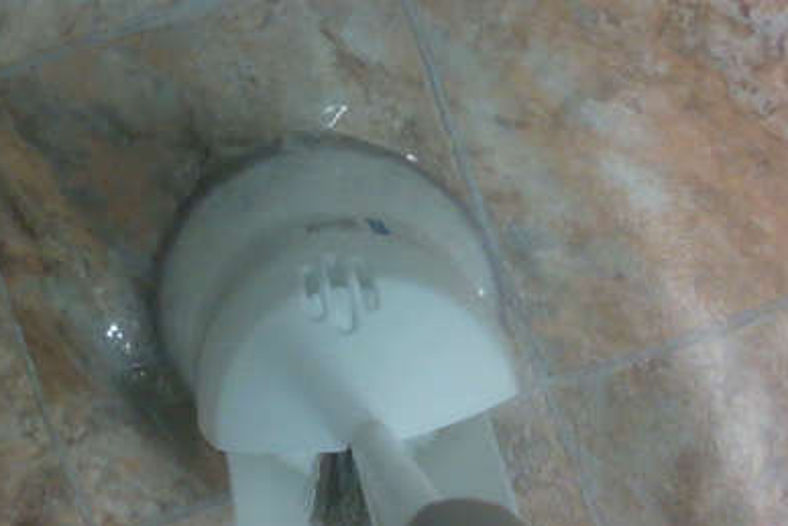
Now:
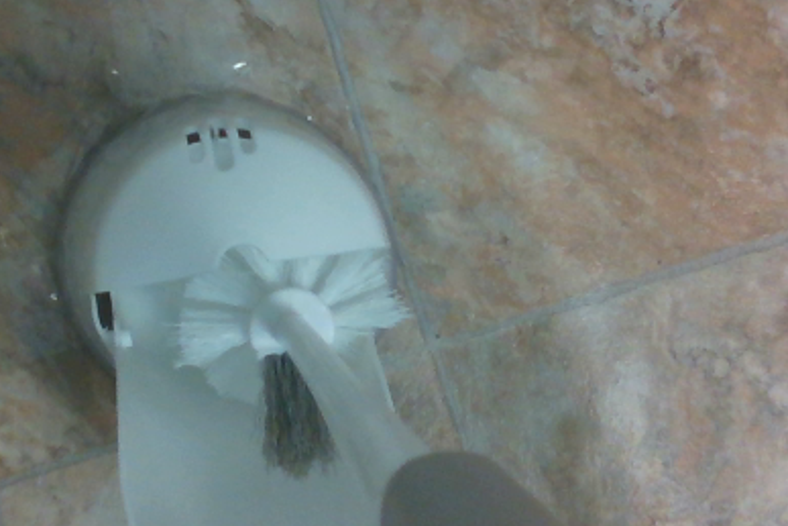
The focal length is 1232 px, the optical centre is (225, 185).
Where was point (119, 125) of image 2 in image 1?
[211, 175]
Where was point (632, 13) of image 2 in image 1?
[750, 31]
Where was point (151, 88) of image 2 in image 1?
[243, 135]
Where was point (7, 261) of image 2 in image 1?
[103, 320]
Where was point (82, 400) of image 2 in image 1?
[188, 453]
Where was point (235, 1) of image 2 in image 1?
[327, 38]
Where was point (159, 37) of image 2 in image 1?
[249, 81]
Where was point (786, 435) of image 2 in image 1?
out of view
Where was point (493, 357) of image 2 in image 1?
[608, 394]
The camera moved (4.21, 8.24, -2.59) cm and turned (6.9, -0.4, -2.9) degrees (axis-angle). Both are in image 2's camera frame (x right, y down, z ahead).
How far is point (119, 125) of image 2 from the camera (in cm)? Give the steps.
Match in image 1: (211, 175)
Lens distortion: small
Corrected for the turn = (211, 175) rotated by (-6.9, 0.4, 2.9) degrees = (216, 323)
Shift in y = 323 - 125 = 198 px
Pixels from centre = 323 - 185 = 138 px
Depth = (focal length · move down - pixels from centre · move ahead) / shift = (1232 · 8.24 - 138 · (-2.59)) / 198 = (10151.68 - (-357.42)) / 198 = 10509.1 / 198 = 53.1 cm
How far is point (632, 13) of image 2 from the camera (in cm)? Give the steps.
Match in image 1: (750, 31)
Lens distortion: small
Corrected for the turn = (750, 31) rotated by (-6.9, 0.4, 2.9) degrees = (760, 207)
Shift in y = 207 - 13 = 194 px
Pixels from centre = 207 - 185 = 22 px
Depth = (focal length · move down - pixels from centre · move ahead) / shift = (1232 · 8.24 - 22 · (-2.59)) / 194 = (10151.68 - (-56.98)) / 194 = 10208.66 / 194 = 52.6 cm
